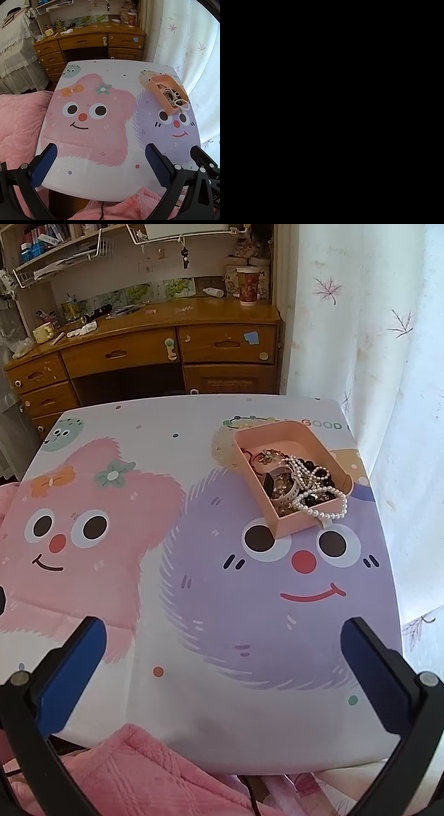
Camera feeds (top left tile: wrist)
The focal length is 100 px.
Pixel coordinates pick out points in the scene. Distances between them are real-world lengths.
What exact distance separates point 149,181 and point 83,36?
43.31 inches

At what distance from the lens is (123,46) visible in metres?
0.856

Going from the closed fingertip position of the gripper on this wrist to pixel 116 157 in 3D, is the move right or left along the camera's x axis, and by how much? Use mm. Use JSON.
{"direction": "right", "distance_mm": 35}

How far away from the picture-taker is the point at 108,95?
0.420 meters

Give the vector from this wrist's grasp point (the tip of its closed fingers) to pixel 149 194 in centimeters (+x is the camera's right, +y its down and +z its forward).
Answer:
(11.9, 16.6, 5.4)

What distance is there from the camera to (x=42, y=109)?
580 mm

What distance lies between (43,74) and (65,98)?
44.75 inches

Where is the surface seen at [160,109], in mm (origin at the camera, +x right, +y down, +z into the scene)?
(205, -4, 385)

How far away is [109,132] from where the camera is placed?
0.342 metres

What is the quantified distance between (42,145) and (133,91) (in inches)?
16.87

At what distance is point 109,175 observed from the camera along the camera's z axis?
270 millimetres

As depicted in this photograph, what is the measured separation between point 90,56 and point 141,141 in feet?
3.531

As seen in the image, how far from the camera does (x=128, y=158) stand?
0.975ft

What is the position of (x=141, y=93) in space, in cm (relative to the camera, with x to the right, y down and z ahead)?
(13.4, -7.1, 42.7)

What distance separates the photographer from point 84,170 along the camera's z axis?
276 mm

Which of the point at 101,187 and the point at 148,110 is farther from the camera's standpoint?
the point at 148,110

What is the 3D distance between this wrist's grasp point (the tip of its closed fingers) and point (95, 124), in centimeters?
23.1

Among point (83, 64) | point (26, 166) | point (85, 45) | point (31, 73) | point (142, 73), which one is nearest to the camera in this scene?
point (26, 166)

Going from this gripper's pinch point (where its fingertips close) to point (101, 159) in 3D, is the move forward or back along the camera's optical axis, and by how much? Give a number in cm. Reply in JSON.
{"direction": "forward", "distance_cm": 16.9}

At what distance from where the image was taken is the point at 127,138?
330 mm

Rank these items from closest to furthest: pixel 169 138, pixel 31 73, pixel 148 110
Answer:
pixel 169 138 → pixel 148 110 → pixel 31 73

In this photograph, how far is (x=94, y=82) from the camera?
1.512 ft

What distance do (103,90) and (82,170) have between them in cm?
31.6

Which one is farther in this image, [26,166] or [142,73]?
[142,73]

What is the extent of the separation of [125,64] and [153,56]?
31.7 cm

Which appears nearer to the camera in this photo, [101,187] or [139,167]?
[101,187]

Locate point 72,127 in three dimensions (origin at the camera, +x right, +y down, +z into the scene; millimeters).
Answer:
(-135, 62, 352)
